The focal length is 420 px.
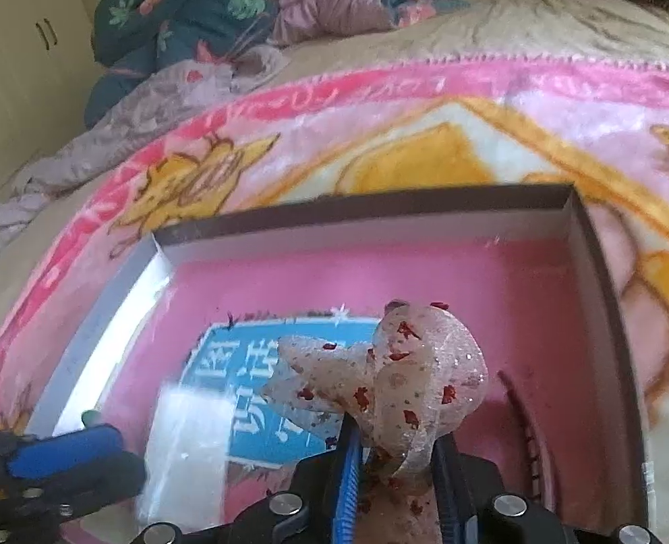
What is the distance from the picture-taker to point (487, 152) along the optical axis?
0.310m

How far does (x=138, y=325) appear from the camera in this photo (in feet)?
0.930

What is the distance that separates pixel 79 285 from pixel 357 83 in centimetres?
42.3

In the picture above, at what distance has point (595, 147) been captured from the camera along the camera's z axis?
0.913 feet

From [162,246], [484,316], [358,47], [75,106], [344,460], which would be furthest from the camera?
[75,106]

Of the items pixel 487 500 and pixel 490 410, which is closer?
pixel 487 500

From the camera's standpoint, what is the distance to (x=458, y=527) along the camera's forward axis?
0.216 feet

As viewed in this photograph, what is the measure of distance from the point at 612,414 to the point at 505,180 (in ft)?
0.638

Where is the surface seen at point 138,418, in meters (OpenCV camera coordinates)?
(-0.120, 0.082, 0.217)

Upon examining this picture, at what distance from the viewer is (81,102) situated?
2126mm

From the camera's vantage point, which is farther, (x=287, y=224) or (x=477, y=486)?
(x=287, y=224)

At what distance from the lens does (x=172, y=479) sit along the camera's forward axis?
15.6cm

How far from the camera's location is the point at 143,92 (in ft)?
2.807

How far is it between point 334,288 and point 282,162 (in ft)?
0.656

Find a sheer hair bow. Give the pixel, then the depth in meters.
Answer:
(398, 407), 0.102 meters

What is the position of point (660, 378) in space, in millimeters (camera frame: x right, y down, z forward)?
(142, 43, 136)

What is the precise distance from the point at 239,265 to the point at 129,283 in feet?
0.286

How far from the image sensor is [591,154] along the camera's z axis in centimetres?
27.3
